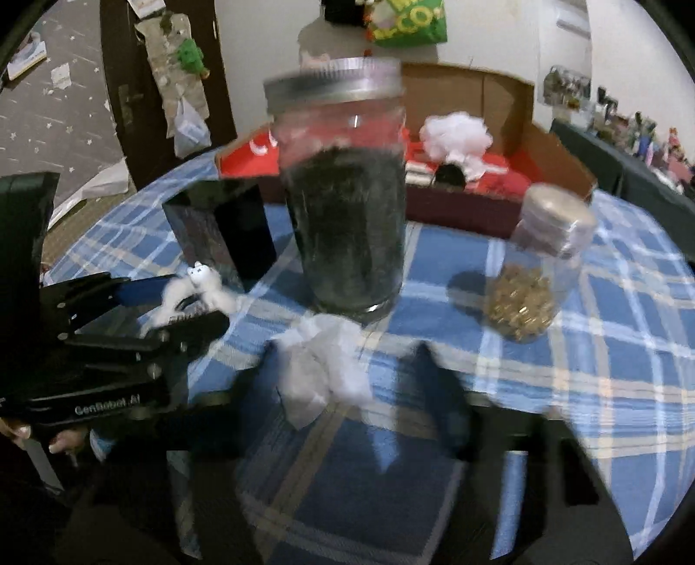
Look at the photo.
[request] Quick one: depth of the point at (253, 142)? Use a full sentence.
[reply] In camera coordinates, the point at (253, 142) has a depth of 29.2 cm.
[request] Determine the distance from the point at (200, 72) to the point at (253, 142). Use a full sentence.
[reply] In the real scene, the point at (200, 72) and the point at (253, 142) are separated by 138.8 cm, point to point.
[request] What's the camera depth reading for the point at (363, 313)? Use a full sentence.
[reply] The distance between the lens and the point at (363, 313) is 14.4 cm.
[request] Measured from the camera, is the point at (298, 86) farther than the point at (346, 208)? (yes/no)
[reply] No.
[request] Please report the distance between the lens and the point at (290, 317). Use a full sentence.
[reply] The distance between the lens and the point at (290, 317) is 15.8 cm.
